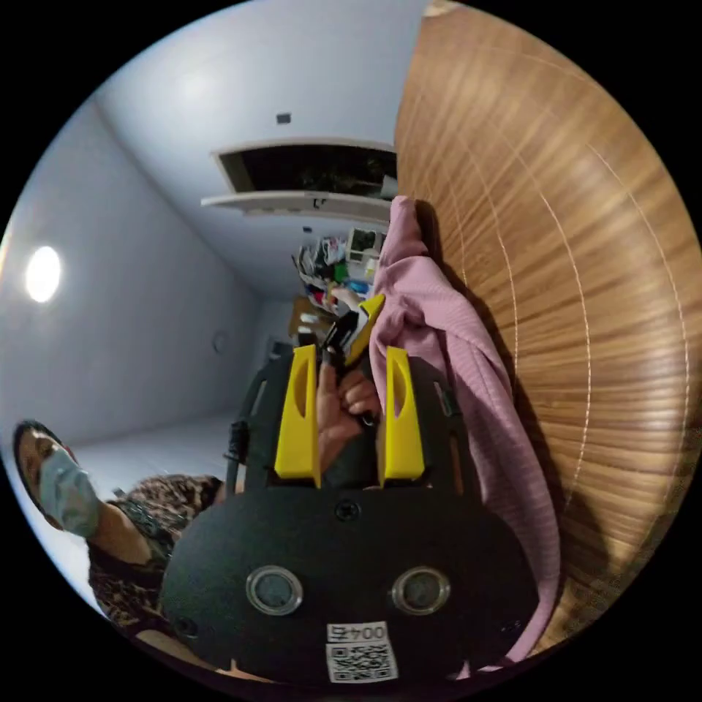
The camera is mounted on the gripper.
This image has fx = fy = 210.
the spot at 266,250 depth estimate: 110.1 inches
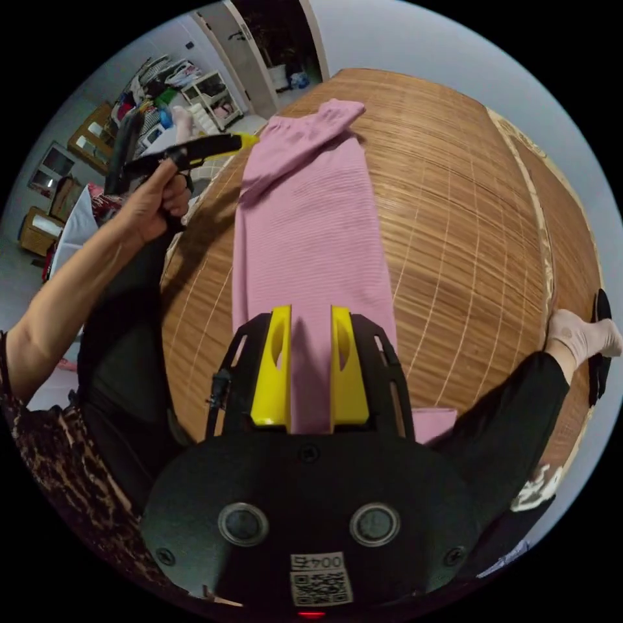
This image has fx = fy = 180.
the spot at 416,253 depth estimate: 9.5 inches
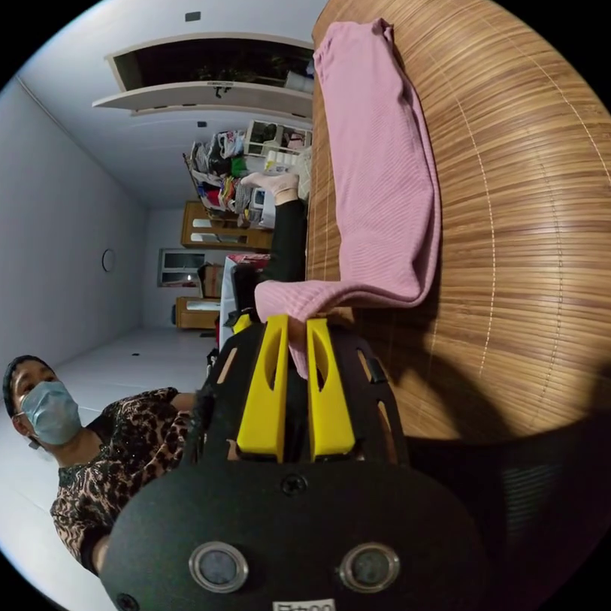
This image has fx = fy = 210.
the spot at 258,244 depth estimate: 173.1 inches
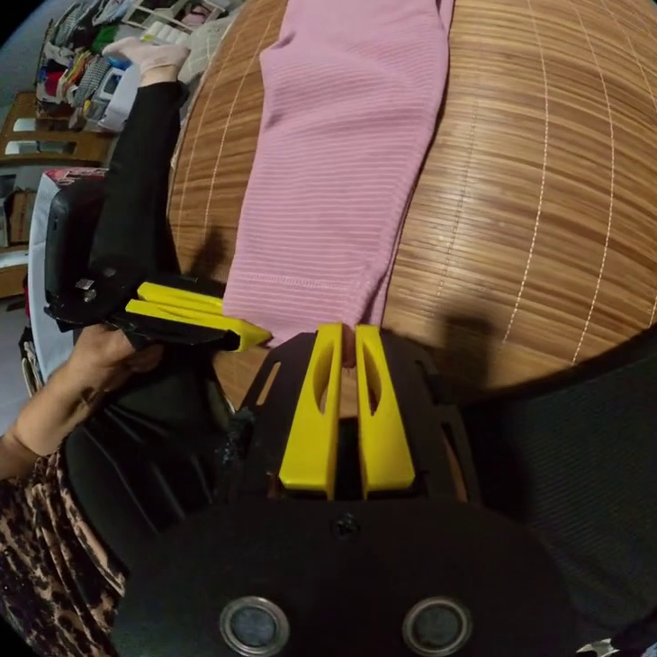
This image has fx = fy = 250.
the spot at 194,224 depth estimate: 11.8 inches
